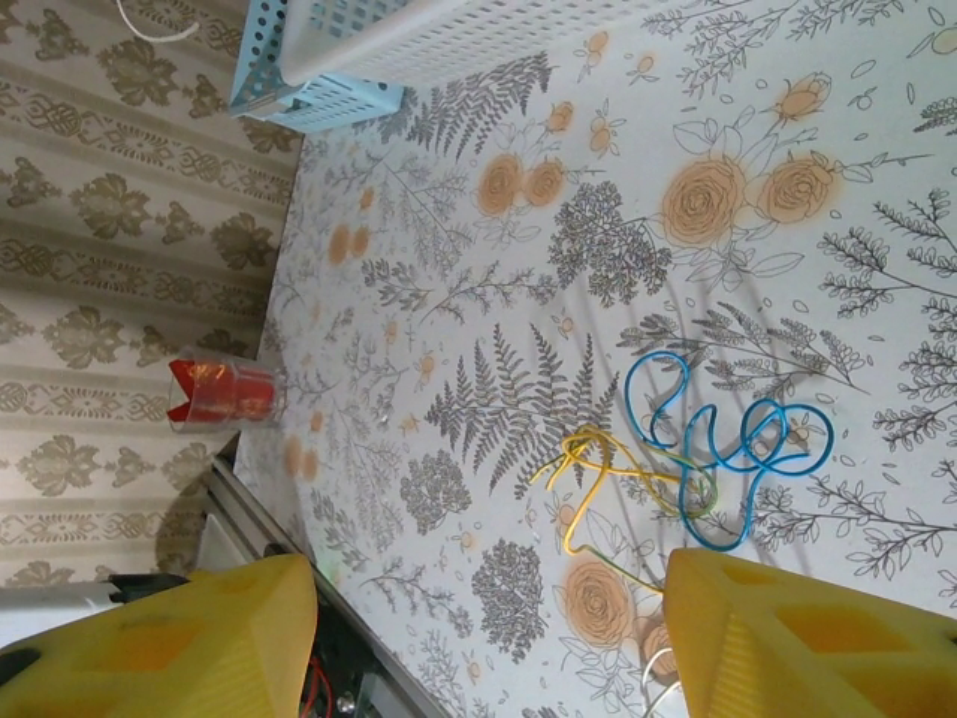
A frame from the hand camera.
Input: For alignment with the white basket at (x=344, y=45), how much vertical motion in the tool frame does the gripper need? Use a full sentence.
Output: In the gripper's frame, the white basket at (x=344, y=45)'s up/down displacement from the approach line is 9.3cm up.
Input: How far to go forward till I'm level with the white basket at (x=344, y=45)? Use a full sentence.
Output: The along-axis distance from the fingertips to the white basket at (x=344, y=45) works out to 29.7cm.
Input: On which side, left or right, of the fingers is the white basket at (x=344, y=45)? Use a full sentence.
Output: Relative to the gripper, the white basket at (x=344, y=45) is on the left.
